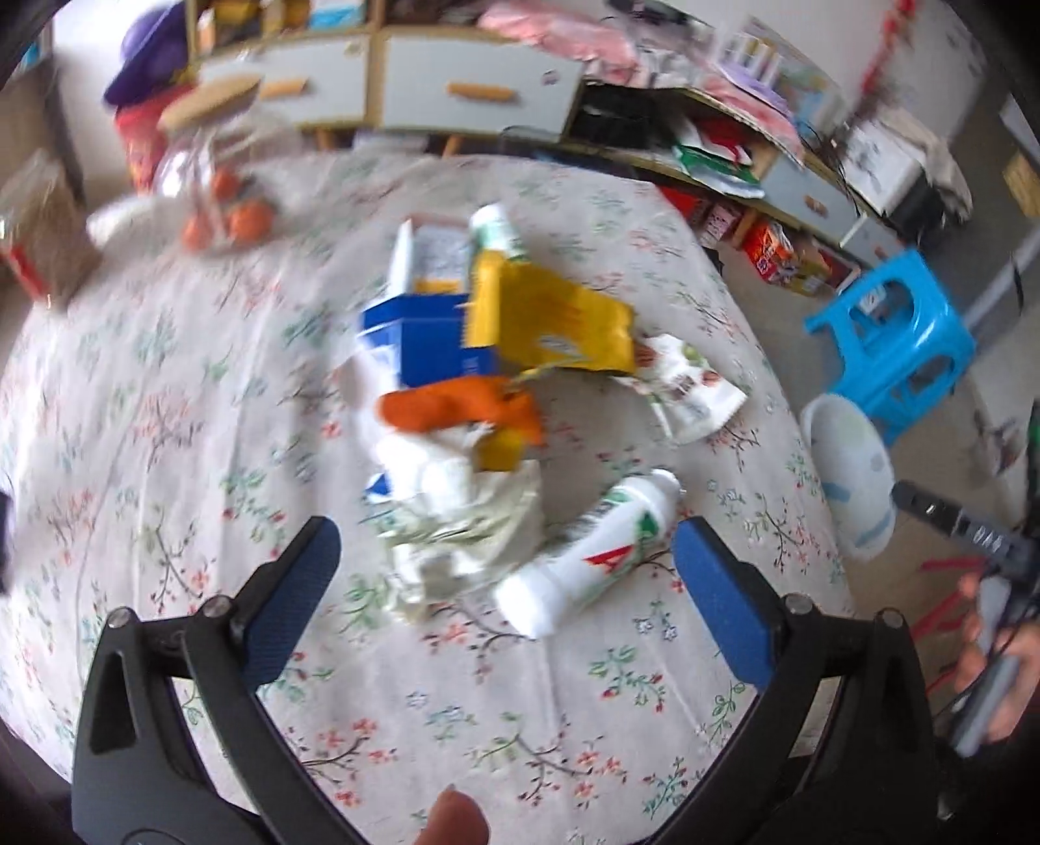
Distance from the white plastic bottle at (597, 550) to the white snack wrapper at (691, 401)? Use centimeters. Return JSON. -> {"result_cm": 13.6}
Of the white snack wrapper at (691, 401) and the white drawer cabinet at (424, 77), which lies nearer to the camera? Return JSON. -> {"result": "white snack wrapper"}
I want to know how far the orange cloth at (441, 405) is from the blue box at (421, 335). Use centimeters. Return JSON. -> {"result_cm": 3.8}
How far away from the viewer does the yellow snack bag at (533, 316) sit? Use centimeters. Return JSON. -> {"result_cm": 21.5}
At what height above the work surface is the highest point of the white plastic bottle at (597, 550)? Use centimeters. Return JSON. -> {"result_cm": 3.5}
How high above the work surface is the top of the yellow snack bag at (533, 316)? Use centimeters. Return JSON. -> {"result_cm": 6.0}
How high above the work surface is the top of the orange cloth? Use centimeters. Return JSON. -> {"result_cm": 5.4}
